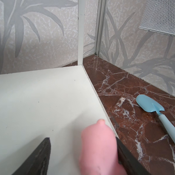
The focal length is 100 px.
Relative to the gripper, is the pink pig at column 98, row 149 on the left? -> no
